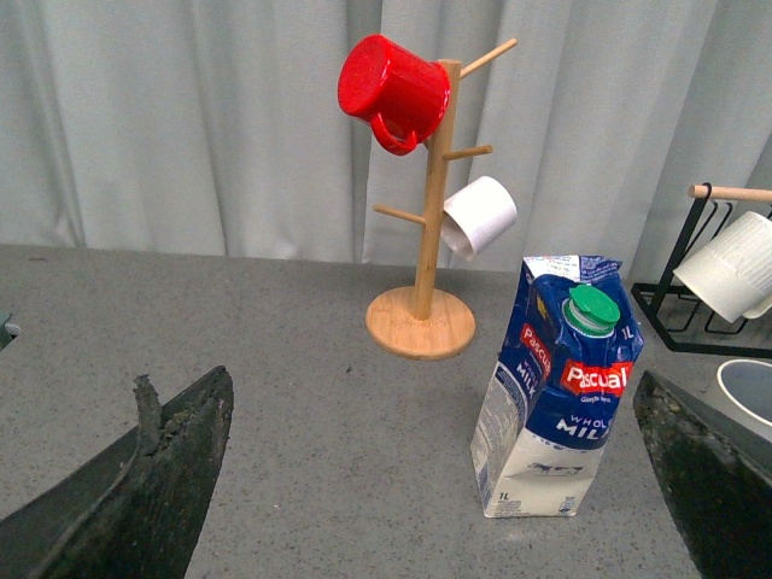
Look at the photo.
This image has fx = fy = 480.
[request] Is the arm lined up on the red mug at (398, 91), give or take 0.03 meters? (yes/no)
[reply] yes
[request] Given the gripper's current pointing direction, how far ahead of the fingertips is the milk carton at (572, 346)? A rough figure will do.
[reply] 14 centimeters
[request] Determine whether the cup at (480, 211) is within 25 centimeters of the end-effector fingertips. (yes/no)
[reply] no
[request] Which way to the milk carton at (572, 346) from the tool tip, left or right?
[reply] right
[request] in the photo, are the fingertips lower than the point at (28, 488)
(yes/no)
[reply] no
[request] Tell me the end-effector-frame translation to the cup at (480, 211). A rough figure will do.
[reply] right: 9 centimeters / down: 11 centimeters / forward: 40 centimeters
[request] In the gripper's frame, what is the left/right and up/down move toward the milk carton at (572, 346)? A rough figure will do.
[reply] right: 10 centimeters / down: 9 centimeters
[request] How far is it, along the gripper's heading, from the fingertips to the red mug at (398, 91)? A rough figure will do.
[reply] 33 centimeters
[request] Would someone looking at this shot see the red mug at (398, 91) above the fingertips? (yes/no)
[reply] yes
